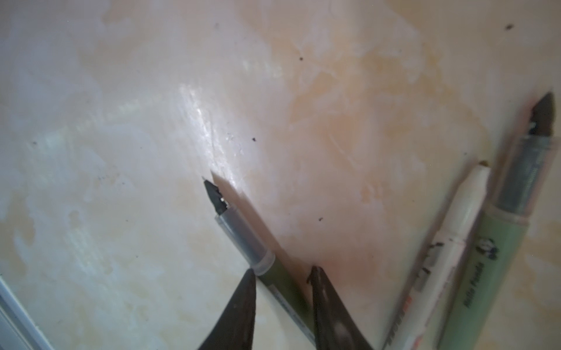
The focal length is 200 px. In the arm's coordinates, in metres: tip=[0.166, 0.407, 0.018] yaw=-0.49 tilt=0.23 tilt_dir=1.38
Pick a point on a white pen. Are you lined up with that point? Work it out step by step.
White pen: at (455, 230)
Where the gripper would land: (281, 277)
Gap right in the picture ~ 0.069 m
Gap up in the picture ~ 0.029 m
Picture right, in the arm's axes = (cos(yaw), sin(yaw)) = (cos(-0.49), sin(-0.49)) = (0.882, -0.471)
Picture up, in the arm's axes = (-sin(yaw), cos(yaw)) = (0.471, 0.882)
Move = gap right * picture right + gap up * picture up = 0.069 * (0.882, -0.471) + 0.029 * (0.471, 0.882) = (0.075, -0.007) m
Target = tip + move = (0.166, 0.407) + (0.075, -0.007) = (0.241, 0.400) m
Distance to move = sqrt(0.075**2 + (-0.007)**2) = 0.075 m
Lined up (within 0.02 m)? 0.075 >= 0.02, so no
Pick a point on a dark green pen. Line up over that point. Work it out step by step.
Dark green pen: at (242, 239)
Where the gripper would land: (281, 277)
Gap right in the picture ~ -0.017 m
Gap up in the picture ~ 0.021 m
Picture right, in the arm's axes = (cos(yaw), sin(yaw)) = (cos(-0.49), sin(-0.49)) = (0.882, -0.471)
Picture up, in the arm's axes = (-sin(yaw), cos(yaw)) = (0.471, 0.882)
Move = gap right * picture right + gap up * picture up = -0.017 * (0.882, -0.471) + 0.021 * (0.471, 0.882) = (-0.005, 0.027) m
Target = tip + move = (0.166, 0.407) + (-0.005, 0.027) = (0.161, 0.434) m
Distance to move = sqrt((-0.005)**2 + 0.027**2) = 0.027 m
Already lined up (within 0.02 m)? 0.027 >= 0.02, so no
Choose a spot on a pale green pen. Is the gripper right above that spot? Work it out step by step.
Pale green pen: at (500, 242)
Where the gripper would land: (281, 277)
Gap right in the picture ~ 0.086 m
Gap up in the picture ~ 0.026 m
Picture right, in the arm's axes = (cos(yaw), sin(yaw)) = (cos(-0.49), sin(-0.49)) = (0.882, -0.471)
Picture up, in the arm's axes = (-sin(yaw), cos(yaw)) = (0.471, 0.882)
Move = gap right * picture right + gap up * picture up = 0.086 * (0.882, -0.471) + 0.026 * (0.471, 0.882) = (0.088, -0.018) m
Target = tip + move = (0.166, 0.407) + (0.088, -0.018) = (0.254, 0.389) m
Distance to move = sqrt(0.088**2 + (-0.018)**2) = 0.090 m
Lined up (within 0.02 m)? 0.090 >= 0.02, so no
